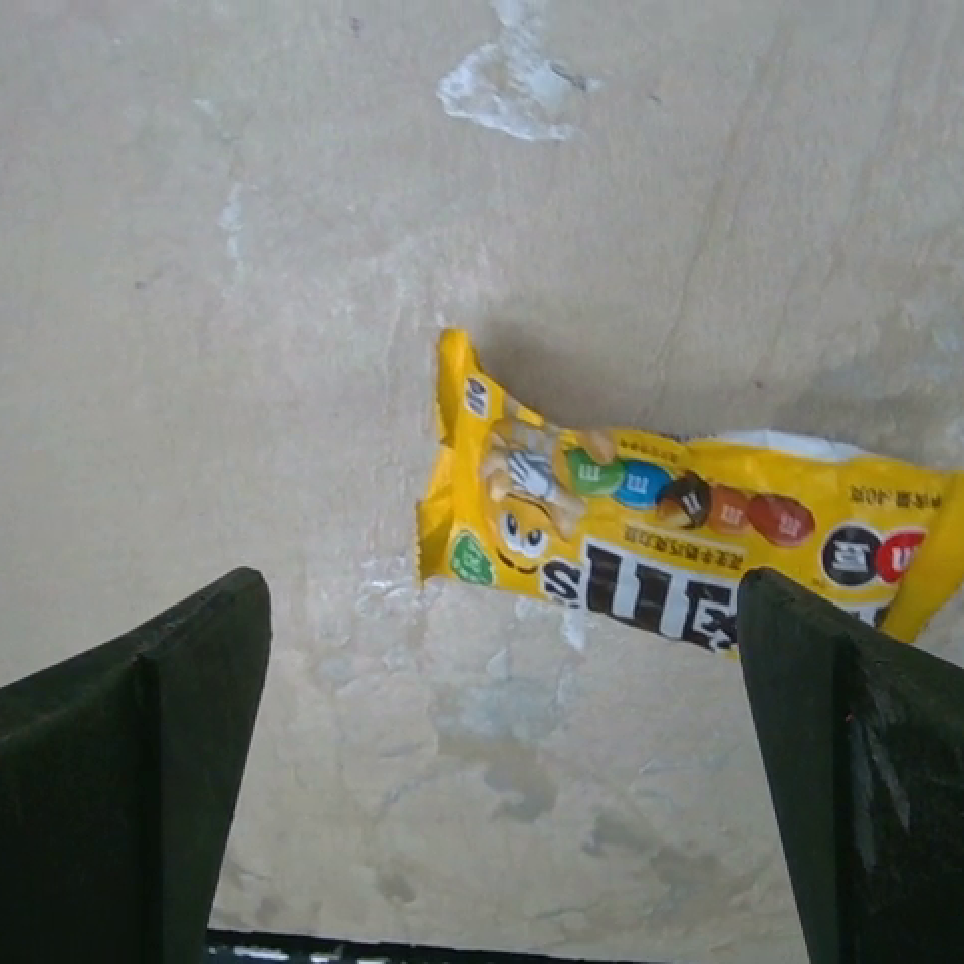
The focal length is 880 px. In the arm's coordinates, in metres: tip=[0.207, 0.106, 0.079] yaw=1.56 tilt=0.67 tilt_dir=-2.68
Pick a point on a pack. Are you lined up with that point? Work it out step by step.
Pack: pixel (699, 527)
Going straight down, the gripper lands at: (571, 508)
Offset right in the picture ≈ 0.027 m
Offset up in the picture ≈ -0.002 m
Picture right, in the arm's axes = (cos(yaw), sin(yaw)) = (cos(1.56), sin(1.56)) = (0.011, 1.000)
Picture up, in the arm's axes = (-sin(yaw), cos(yaw)) = (-1.000, 0.011)
Move = offset right × picture right + offset up × picture up = 0.027 × (0.011, 1.000) + (-0.002) × (-1.000, 0.011) = (0.002, 0.027) m
Goal = tip + move = (0.207, 0.106) + (0.002, 0.027) = (0.209, 0.133) m
Distance to move = √(0.002² + 0.027²) = 0.027 m
Lined up (within 0.02 m)? 0.027 ≥ 0.02, so no
